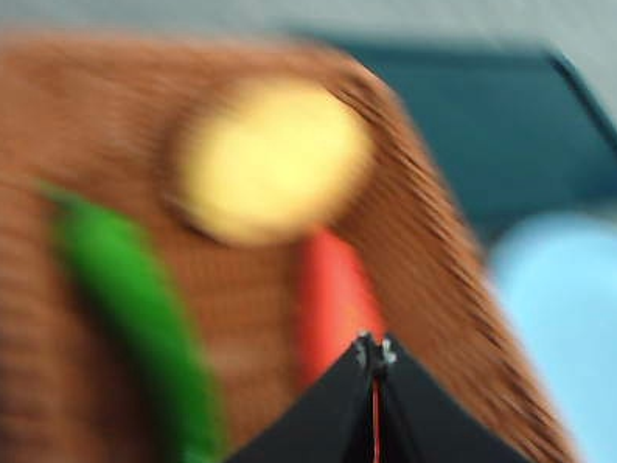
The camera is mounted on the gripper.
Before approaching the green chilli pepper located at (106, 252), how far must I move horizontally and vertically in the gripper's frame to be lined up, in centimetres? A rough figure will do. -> To line the gripper up with the green chilli pepper located at (106, 252) in its own frame, it should move 10 cm to the left and 3 cm down.
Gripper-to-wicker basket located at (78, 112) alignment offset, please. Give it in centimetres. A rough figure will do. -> Roughly 13 cm to the left and 1 cm up.
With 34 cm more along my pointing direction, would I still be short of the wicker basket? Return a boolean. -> false
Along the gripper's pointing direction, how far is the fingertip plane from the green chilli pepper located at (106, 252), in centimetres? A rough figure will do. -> 13 cm more.
